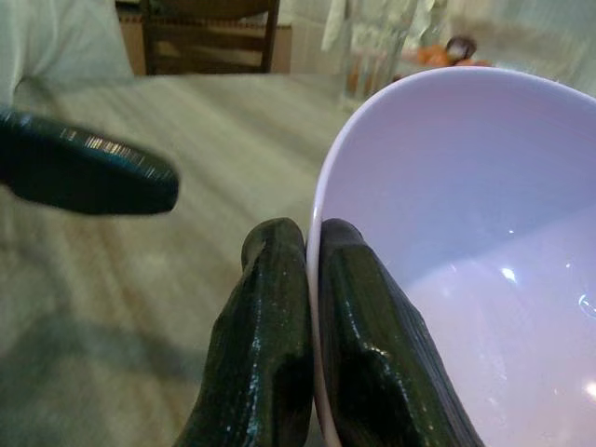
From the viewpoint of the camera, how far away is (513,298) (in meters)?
0.141

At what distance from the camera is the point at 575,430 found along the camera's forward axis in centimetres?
11.7

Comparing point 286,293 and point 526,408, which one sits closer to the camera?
point 286,293

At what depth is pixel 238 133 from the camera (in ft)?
1.190

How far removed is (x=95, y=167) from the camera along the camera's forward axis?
0.102 meters

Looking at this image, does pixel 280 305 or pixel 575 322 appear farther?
pixel 575 322

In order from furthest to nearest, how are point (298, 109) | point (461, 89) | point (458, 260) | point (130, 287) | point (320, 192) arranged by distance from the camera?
point (298, 109) → point (130, 287) → point (458, 260) → point (461, 89) → point (320, 192)

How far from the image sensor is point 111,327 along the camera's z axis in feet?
0.527

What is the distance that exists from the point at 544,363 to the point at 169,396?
0.438 feet

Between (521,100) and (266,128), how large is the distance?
0.927 ft

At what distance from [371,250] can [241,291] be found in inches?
1.03

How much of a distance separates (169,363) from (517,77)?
0.161m

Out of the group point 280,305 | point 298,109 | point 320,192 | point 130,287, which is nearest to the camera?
point 280,305

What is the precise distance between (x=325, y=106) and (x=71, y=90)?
297 mm

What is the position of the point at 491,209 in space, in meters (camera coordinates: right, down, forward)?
(0.072, -0.003, 0.140)

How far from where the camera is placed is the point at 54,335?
15.5 centimetres

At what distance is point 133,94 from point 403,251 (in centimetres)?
41.5

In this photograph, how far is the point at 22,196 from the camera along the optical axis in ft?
0.370

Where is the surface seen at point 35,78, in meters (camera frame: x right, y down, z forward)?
(-0.314, -0.165, 0.451)

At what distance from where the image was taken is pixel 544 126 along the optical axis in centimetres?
12.8

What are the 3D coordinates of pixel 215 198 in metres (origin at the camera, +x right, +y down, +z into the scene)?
(-0.056, -0.012, 0.256)

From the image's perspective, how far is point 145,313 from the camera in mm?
168
